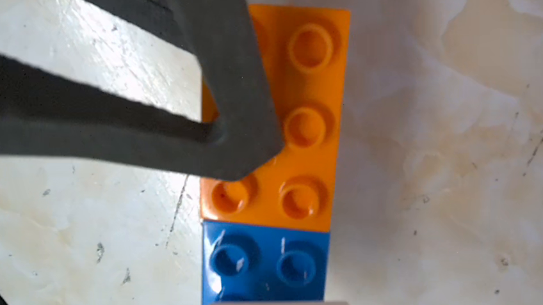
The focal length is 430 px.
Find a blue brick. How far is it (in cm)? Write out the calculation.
Pixel: (259, 262)
Opposite edges: (202, 270), (325, 271)
Span in the image = sqrt((325 - 202)^2 + (271 - 270)^2) = 123 px
Actual span: about 3.1 cm
Distance from the camera = focal length * actual span / span in the image = 430 * 3.1 / 123 = 10.8 cm
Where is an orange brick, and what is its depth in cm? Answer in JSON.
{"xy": [284, 195], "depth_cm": 9.9}
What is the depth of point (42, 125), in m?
0.07
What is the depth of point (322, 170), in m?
0.10
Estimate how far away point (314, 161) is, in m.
0.10
